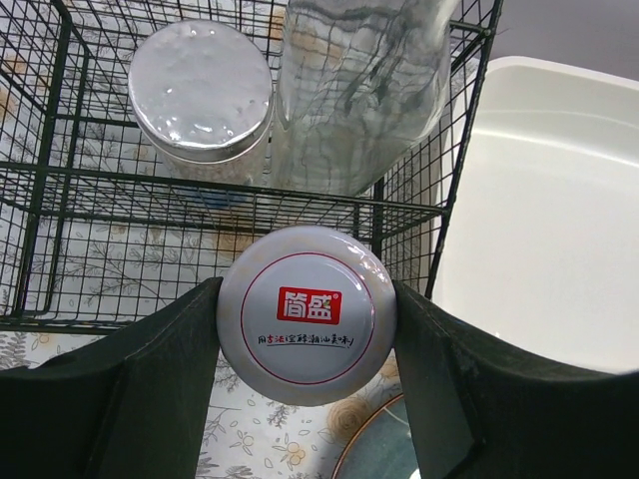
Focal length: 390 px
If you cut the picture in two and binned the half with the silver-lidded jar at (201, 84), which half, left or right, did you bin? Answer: left
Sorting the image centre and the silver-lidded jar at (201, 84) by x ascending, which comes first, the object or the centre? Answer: the object
